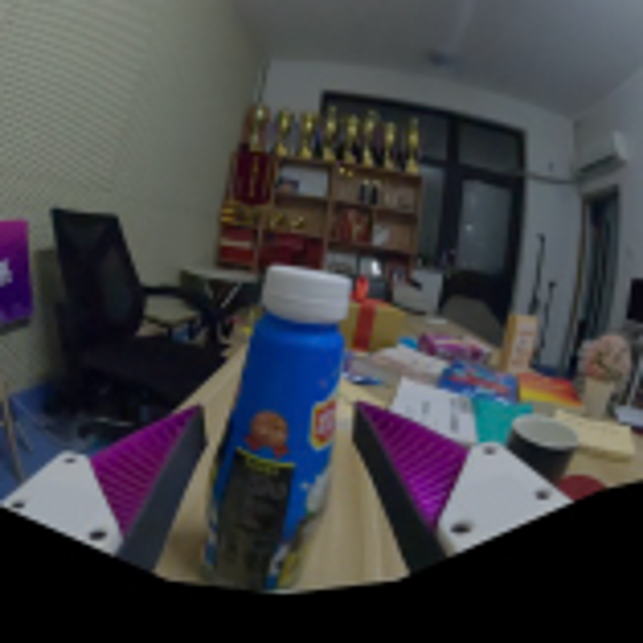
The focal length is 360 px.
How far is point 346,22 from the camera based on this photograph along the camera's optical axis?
2343 mm

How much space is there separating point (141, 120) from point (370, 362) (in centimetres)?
188.3

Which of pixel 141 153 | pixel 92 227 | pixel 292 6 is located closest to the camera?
pixel 92 227

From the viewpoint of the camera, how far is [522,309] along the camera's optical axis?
11.644 feet

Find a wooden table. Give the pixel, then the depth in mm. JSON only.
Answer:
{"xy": [374, 530], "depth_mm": 271}

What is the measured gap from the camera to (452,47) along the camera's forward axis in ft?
8.000

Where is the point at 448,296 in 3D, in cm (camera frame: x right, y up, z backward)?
(132.4, 22.1, -355.9)

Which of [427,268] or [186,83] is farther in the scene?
[427,268]

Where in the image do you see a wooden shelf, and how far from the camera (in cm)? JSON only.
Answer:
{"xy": [341, 202], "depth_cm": 325.4}

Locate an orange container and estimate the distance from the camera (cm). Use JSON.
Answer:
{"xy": [513, 341], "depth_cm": 81.5}

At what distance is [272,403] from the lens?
0.142 m

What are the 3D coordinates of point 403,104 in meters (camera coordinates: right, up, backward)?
(0.940, 2.262, -3.244)

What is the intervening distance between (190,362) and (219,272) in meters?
1.538

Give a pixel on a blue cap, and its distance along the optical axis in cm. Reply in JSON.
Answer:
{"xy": [309, 292], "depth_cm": 14.0}

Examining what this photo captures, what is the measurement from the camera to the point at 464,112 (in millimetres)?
3204

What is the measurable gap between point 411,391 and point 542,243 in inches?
147.68

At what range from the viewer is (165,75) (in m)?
1.677

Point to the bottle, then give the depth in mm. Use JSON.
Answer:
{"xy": [280, 436], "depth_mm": 143}

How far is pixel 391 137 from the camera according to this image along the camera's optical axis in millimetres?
3114

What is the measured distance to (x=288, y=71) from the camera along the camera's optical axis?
319.3cm

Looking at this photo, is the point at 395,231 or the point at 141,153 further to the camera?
the point at 395,231

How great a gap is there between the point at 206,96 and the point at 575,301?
4428mm

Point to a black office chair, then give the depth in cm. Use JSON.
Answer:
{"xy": [108, 305], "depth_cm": 129.6}
